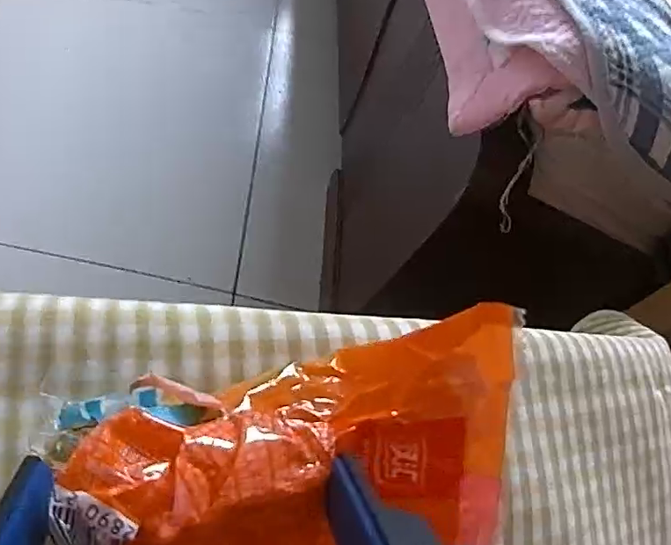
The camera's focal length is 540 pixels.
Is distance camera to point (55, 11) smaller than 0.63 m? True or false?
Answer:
false
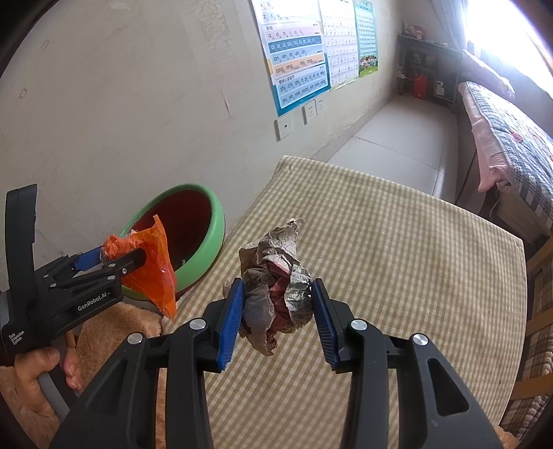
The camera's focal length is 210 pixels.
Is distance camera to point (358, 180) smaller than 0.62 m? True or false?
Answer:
true
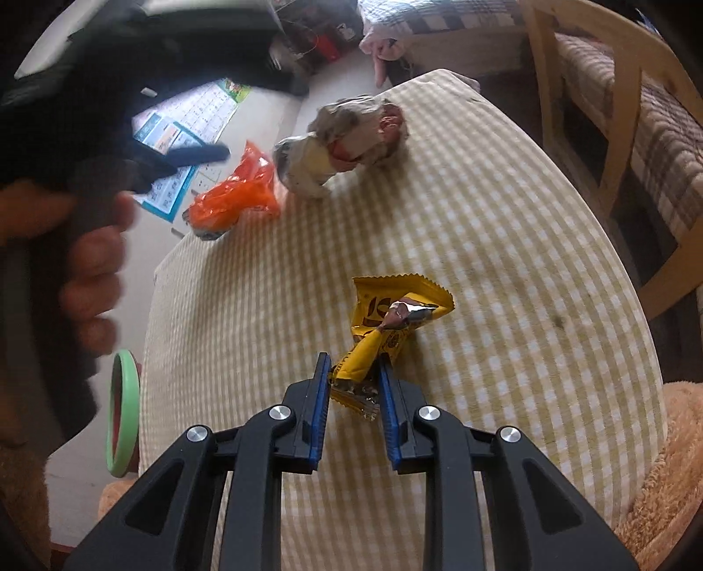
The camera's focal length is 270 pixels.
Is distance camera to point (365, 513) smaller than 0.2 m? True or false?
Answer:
true
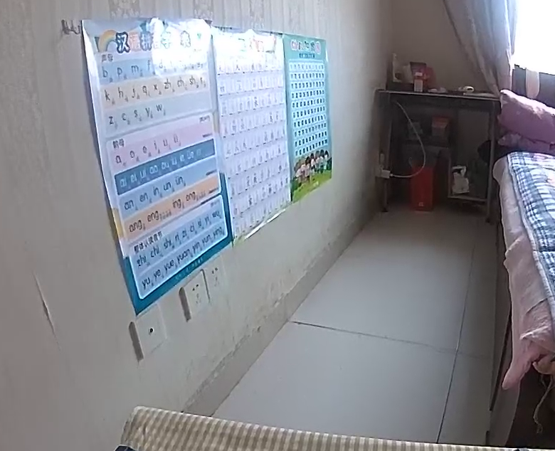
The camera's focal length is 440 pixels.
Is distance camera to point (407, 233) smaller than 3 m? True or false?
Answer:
true
